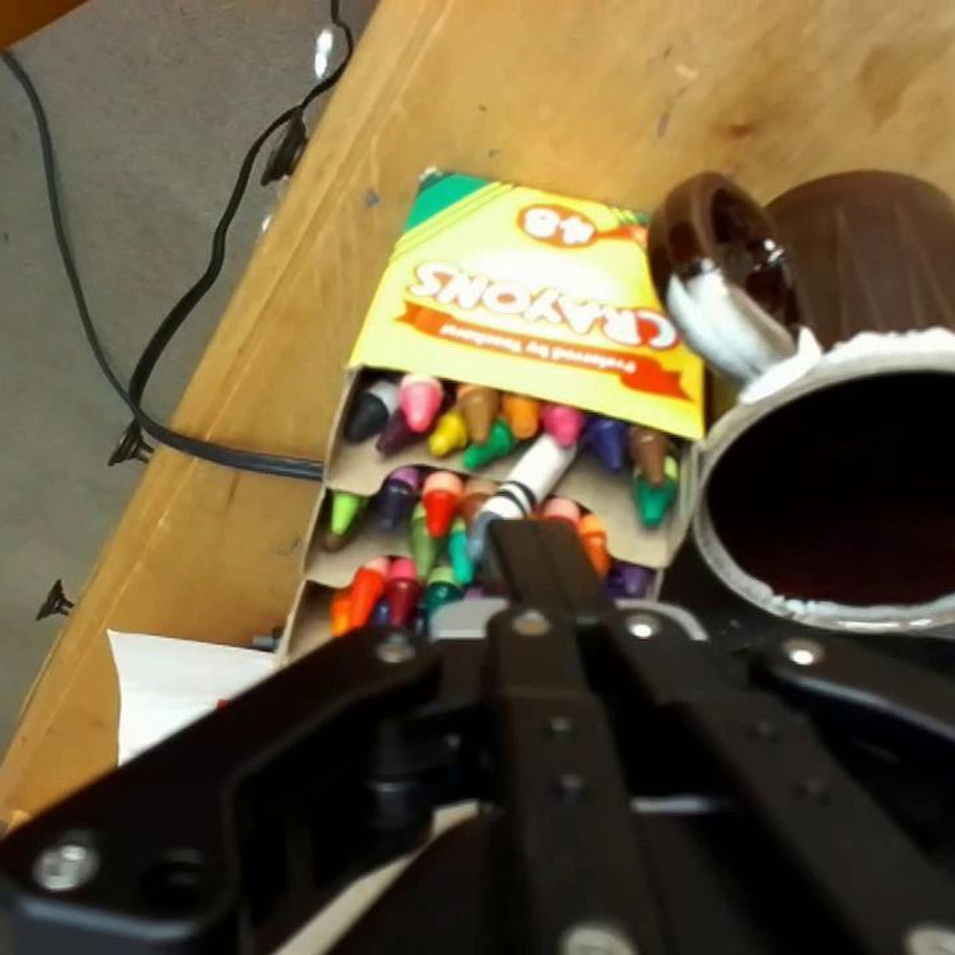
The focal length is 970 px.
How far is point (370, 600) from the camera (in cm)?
20.7
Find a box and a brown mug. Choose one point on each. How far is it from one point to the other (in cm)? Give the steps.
Box: pixel (516, 307), depth ≈ 21.5 cm
Brown mug: pixel (905, 468), depth ≈ 20.8 cm
Offset across the image ≈ 8.9 cm
Depth offset = 21.5 - 20.8 = 0.7 cm
Distance = √(offset across the image² + depth offset²) = √(8.9² + 0.7²) = 8.9 cm
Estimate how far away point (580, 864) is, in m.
0.077
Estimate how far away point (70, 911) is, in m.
0.081
